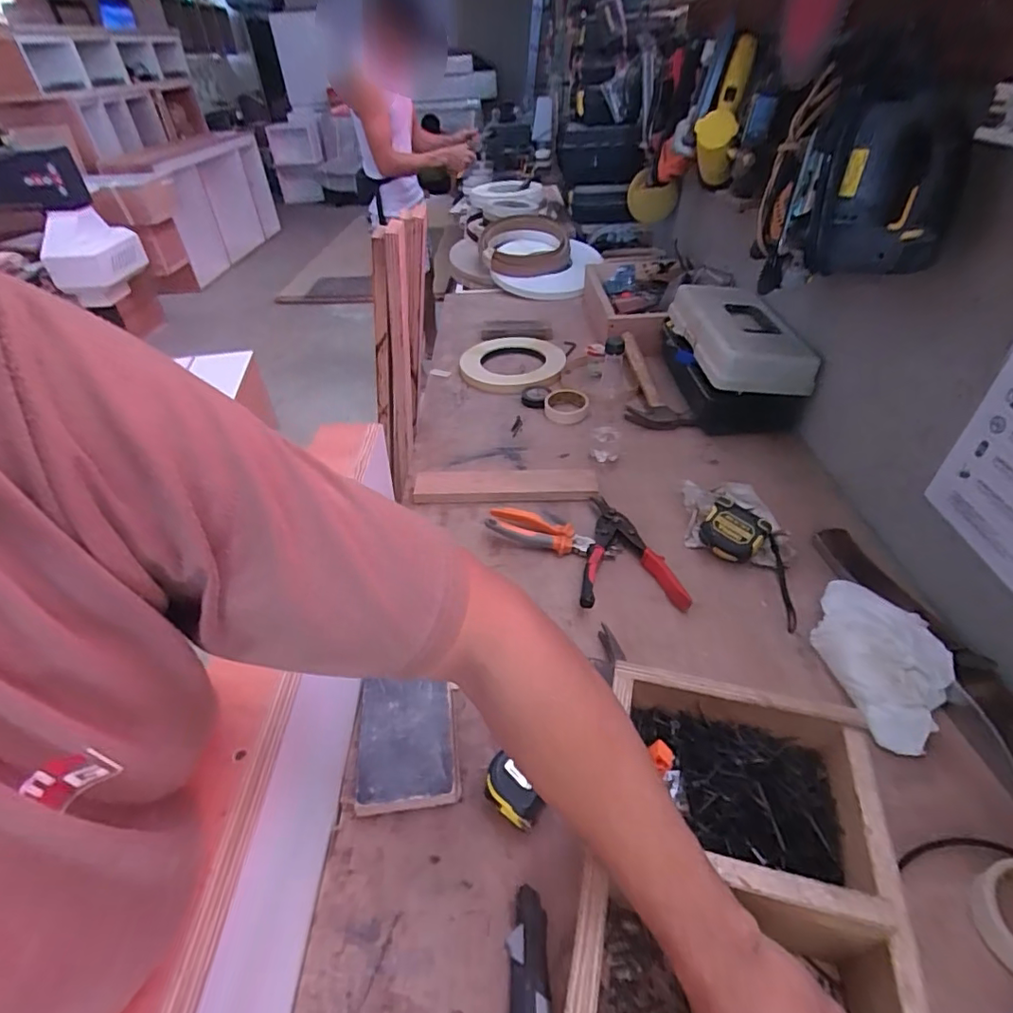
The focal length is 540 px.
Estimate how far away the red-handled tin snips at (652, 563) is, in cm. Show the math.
Opposite edges: (591, 497), (591, 608)
Real span across the view ≈ 15.8 cm
Span in the image = 608 − 497 = 111 px
Distance from the camera = focal length × real span / span in the image = 540 × 15.8 / 111 = 76.9 cm
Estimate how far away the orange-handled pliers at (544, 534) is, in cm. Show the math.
Opposite edges: (488, 514), (588, 550)
Real span across the view ≈ 16.0 cm
Span in the image = √((588 − 488)² + (550 − 514)²) = 106 px
Distance from the camera = focal length × real span / span in the image = 540 × 16.0 / 106 = 81.5 cm
